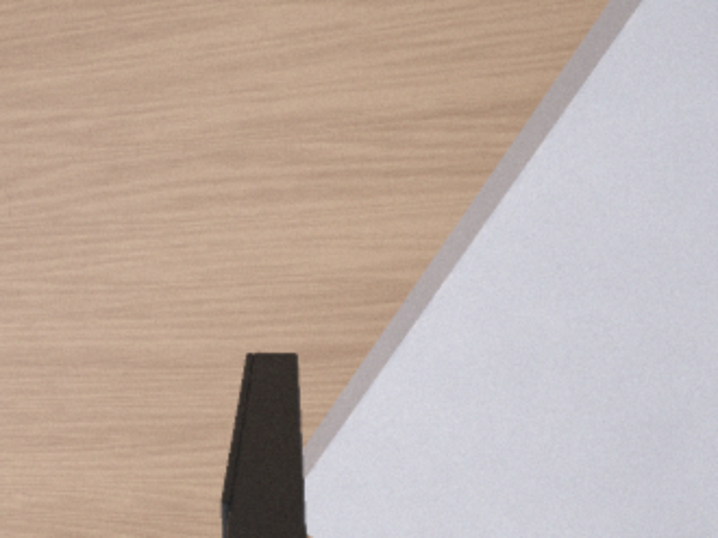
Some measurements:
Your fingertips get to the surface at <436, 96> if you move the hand 6.1 cm to the right, 0.6 cm up and 13.8 cm forward.
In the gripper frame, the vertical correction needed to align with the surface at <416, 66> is 1.4 cm up.
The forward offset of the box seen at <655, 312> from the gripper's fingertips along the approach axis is 10.2 cm.
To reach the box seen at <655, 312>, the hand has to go right.
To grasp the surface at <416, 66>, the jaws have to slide right.
